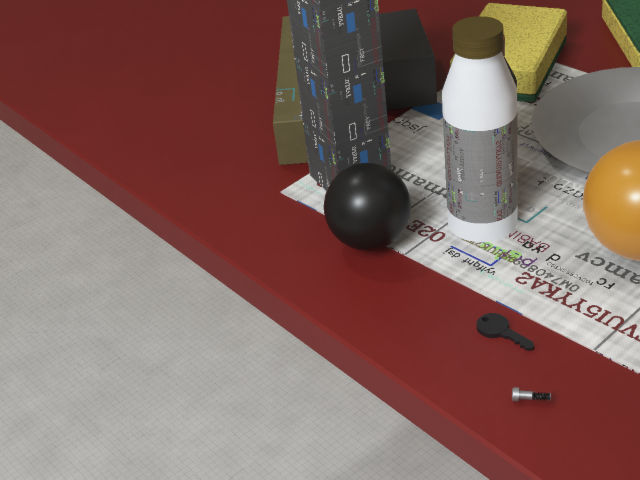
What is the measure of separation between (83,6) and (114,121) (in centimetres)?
23.4

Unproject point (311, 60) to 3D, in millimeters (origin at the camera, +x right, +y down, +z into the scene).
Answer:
(-6, -117, 750)

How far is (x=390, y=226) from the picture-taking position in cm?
72.5

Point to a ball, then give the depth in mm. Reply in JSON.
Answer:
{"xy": [367, 206], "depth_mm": 718}

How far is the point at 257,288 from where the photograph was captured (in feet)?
2.46

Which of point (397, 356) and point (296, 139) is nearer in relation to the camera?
point (397, 356)

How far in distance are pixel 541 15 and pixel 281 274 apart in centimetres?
34.3

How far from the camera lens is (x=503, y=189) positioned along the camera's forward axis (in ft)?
2.39

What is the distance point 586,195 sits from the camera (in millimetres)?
706

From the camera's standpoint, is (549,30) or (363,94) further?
(549,30)

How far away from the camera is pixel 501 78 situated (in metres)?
0.69

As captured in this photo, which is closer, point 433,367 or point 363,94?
point 433,367

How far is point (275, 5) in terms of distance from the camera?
3.510 feet

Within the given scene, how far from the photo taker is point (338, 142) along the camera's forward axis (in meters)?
0.77

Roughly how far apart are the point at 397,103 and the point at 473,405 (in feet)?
1.06

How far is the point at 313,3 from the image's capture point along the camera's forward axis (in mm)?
714

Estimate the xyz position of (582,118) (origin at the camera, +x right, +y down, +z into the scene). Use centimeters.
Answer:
(19.3, -8.9, 84.8)

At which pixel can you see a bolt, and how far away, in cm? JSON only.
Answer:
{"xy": [528, 395], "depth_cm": 63.0}

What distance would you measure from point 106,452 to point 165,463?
0.305 ft
